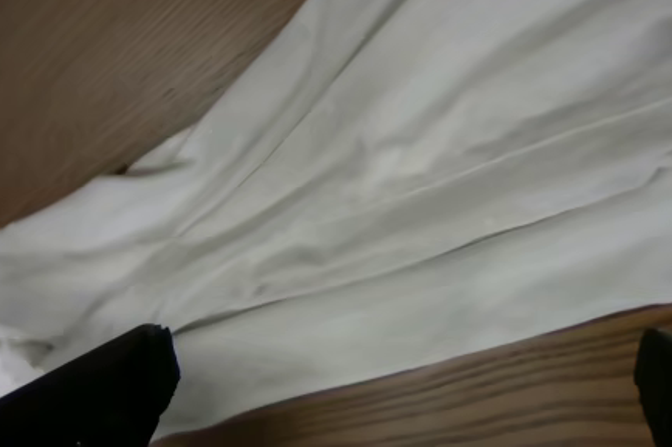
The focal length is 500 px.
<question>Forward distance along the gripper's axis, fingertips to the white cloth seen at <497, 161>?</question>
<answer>approx. 117 mm</answer>
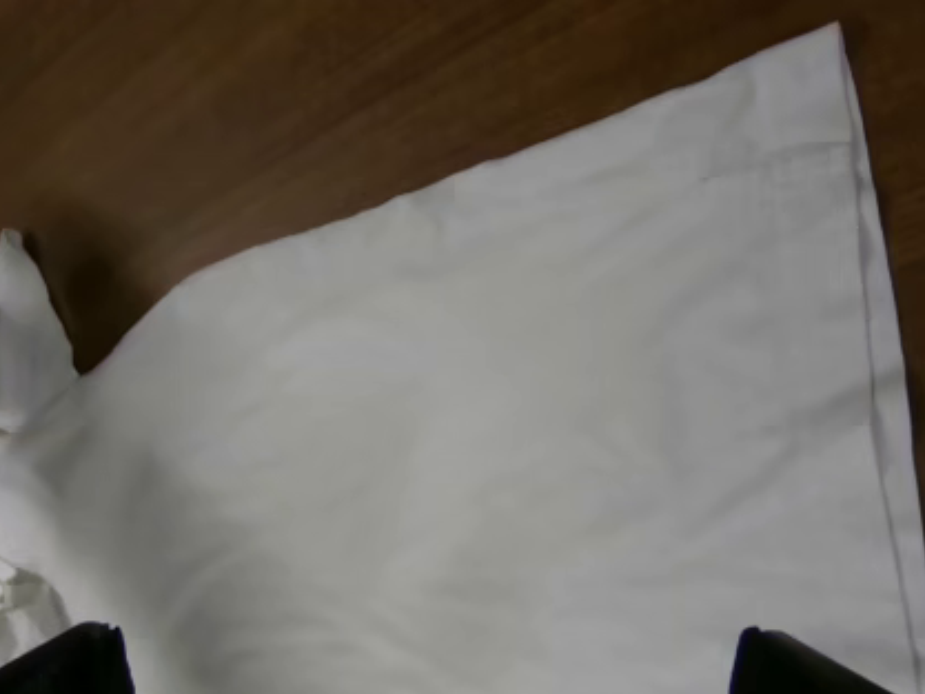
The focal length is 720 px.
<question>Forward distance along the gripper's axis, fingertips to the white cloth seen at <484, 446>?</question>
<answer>approx. 205 mm</answer>
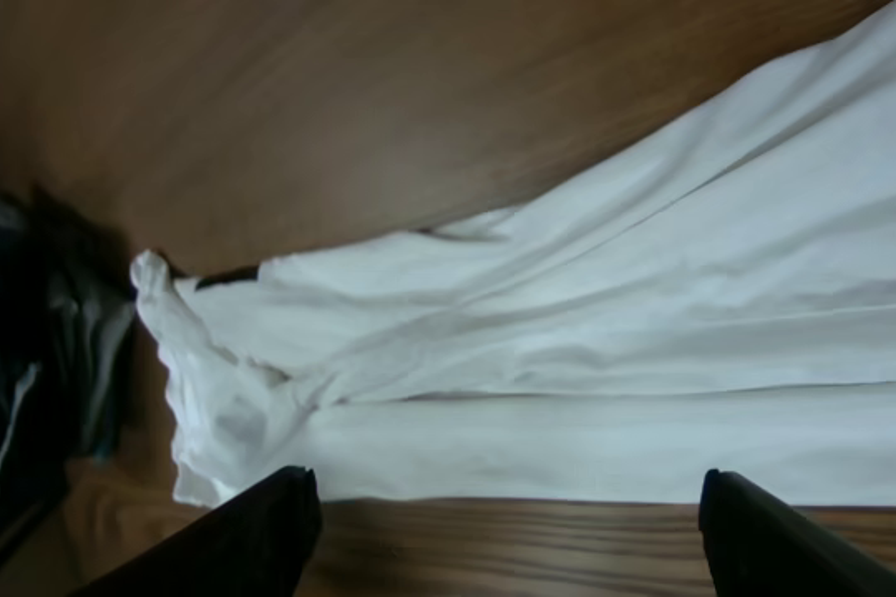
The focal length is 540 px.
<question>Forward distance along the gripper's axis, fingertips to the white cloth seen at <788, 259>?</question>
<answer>approx. 149 mm</answer>
